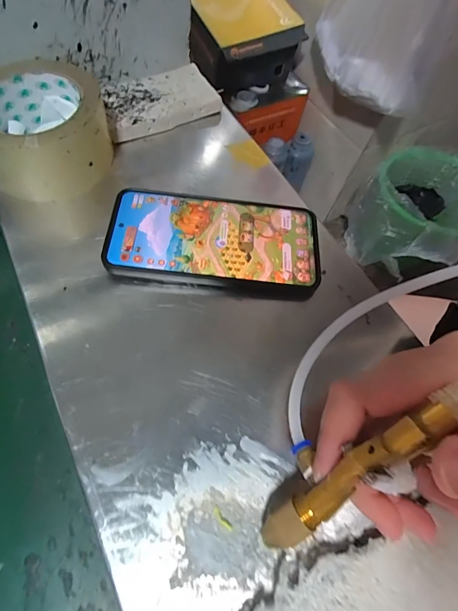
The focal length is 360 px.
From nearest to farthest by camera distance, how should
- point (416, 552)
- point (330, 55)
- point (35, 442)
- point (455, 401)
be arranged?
point (455, 401) → point (416, 552) → point (35, 442) → point (330, 55)

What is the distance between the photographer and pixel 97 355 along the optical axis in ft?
0.777

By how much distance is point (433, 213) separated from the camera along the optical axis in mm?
1014

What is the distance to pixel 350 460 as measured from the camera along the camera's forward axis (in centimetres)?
16.7

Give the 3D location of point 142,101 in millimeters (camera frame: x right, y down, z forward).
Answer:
(-86, -200, 334)

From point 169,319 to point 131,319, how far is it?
0.091ft

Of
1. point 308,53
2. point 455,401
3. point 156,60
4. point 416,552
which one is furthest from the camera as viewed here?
point 308,53

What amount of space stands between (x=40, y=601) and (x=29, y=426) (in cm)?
9.4

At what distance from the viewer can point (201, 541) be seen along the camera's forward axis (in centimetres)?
20.2

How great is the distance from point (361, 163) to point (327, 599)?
1.019m

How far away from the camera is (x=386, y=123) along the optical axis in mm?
939

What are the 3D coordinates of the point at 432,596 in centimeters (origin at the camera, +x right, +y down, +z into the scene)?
(9.9, 14.3, 19.4)

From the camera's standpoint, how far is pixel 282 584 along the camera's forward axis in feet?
0.607

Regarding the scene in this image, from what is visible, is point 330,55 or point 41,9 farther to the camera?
point 330,55

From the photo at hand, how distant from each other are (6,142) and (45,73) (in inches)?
3.48

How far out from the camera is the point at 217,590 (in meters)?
0.194

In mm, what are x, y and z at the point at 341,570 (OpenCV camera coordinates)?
(56, 134, 195)

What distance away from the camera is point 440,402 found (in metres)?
0.169

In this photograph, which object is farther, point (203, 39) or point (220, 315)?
point (203, 39)

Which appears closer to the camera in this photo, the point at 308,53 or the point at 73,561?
the point at 73,561

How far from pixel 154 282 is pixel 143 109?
0.184 m

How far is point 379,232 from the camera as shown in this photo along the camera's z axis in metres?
0.969

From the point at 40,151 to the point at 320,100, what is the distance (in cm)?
93.1
